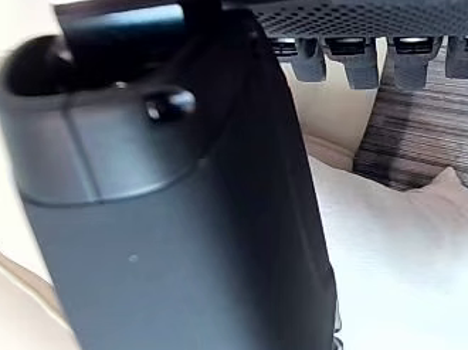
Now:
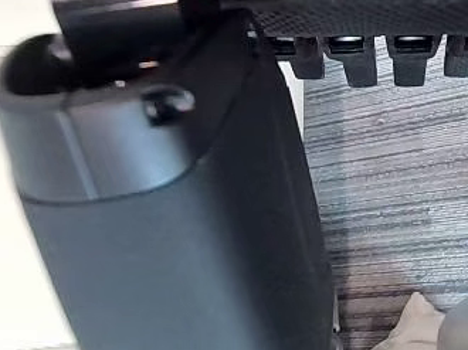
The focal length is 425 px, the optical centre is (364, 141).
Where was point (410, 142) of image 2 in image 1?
out of view
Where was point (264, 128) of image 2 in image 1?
on the gripper
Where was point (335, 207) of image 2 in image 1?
hidden
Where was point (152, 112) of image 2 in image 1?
on the gripper
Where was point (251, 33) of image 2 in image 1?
on the gripper
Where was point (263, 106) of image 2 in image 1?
on the gripper
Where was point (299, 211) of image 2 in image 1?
on the gripper
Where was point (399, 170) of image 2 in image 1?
out of view
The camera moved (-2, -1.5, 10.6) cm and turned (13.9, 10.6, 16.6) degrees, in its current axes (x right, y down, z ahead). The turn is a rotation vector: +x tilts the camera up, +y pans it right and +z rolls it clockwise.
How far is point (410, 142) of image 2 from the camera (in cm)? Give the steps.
In image 1: out of view, so can't triangulate
Depth: about 54.8 cm
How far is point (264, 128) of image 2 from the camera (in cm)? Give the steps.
In image 1: it moves with the camera, so can't triangulate
Depth: about 6.1 cm
